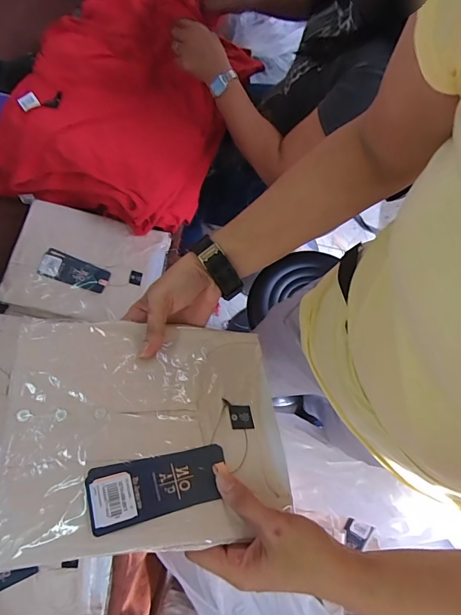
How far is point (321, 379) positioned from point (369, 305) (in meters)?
0.20

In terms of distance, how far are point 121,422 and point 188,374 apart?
0.281ft

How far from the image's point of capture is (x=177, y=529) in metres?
0.30

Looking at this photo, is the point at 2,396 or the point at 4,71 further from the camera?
the point at 4,71

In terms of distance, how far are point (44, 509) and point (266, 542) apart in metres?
0.17

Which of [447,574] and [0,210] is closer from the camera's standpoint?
[447,574]

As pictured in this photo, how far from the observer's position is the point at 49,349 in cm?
36.1

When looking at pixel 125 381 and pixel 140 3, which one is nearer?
pixel 125 381

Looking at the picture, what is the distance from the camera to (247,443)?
371mm

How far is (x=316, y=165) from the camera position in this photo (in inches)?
15.22

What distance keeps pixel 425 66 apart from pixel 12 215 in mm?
781

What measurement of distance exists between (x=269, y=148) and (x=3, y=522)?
70.9cm

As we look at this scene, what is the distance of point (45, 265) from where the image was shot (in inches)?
26.65

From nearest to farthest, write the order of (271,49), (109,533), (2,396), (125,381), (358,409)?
(109,533) < (125,381) < (358,409) < (2,396) < (271,49)

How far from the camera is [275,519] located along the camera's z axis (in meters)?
0.31

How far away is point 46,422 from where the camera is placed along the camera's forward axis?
31.7cm

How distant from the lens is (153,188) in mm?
725

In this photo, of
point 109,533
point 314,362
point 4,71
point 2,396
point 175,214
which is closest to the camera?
point 109,533

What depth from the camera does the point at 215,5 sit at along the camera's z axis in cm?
74.2

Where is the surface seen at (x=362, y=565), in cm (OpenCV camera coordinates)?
(10.1, 19.8, 28.9)

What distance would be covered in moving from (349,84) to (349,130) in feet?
1.06

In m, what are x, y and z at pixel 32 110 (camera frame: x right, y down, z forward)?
(-0.382, -0.379, 0.747)

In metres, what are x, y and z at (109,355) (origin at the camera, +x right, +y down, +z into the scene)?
(-0.119, 0.047, 0.371)
